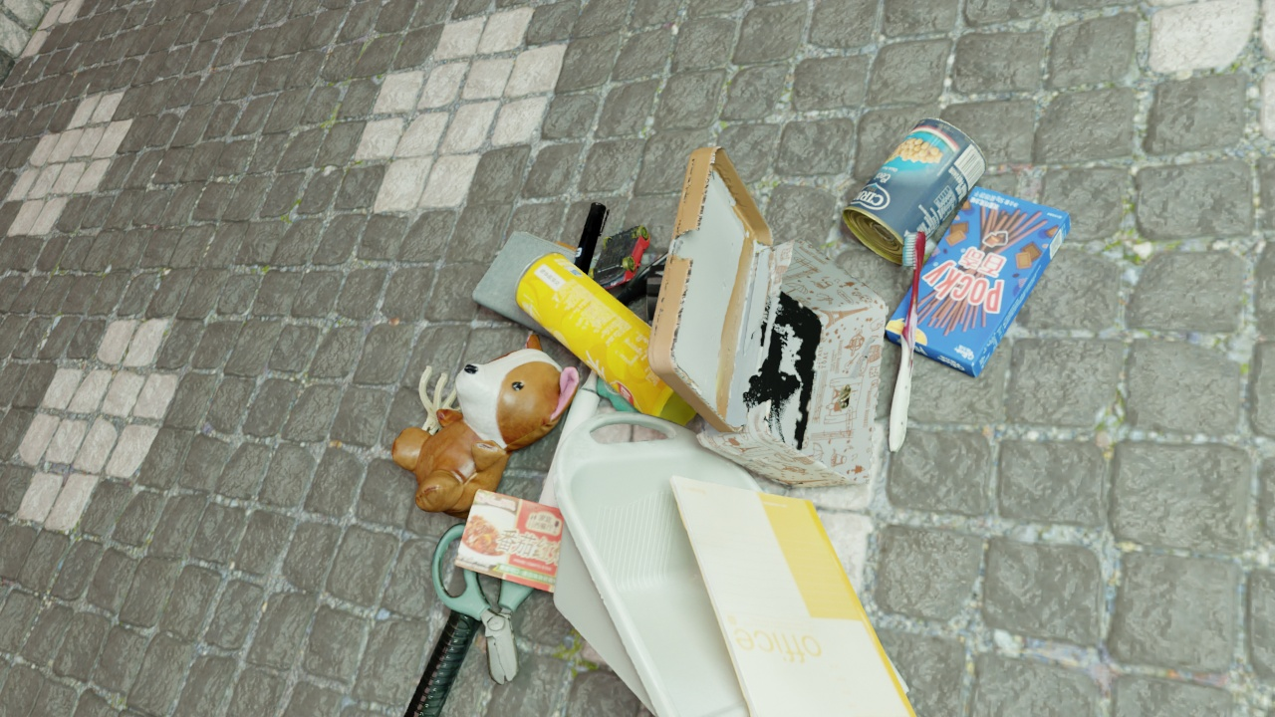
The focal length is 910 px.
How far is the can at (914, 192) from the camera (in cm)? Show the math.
Opposite edges: (968, 135), (871, 250)
Real size ≈ 13.4 cm
Size in the image = √((968 − 871)² + (250 − 135)²) = 150 px
Depth = focal length × real size ÷ size in the image = 910 × 13.4 ÷ 150 = 81.3 cm
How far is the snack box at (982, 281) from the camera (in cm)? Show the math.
Opposite edges: (1026, 200), (926, 356)
Real size ≈ 15.8 cm
Size in the image = √((1026 − 926)² + (356 − 200)²) = 185 px
Depth = focal length × real size ÷ size in the image = 910 × 15.8 ÷ 185 = 77.7 cm
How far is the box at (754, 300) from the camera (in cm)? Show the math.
Opposite edges: (719, 147), (719, 455)
Real size ≈ 24.0 cm
Size in the image = 455 − 147 = 308 px
Depth = focal length × real size ÷ size in the image = 910 × 24.0 ÷ 308 = 70.9 cm
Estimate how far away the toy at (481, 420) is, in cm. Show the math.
Opposite edges: (550, 357), (415, 503)
Real size ≈ 20.0 cm
Size in the image = √((550 − 415)² + (503 − 357)²) = 199 px
Depth = focal length × real size ÷ size in the image = 910 × 20.0 ÷ 199 = 91.5 cm
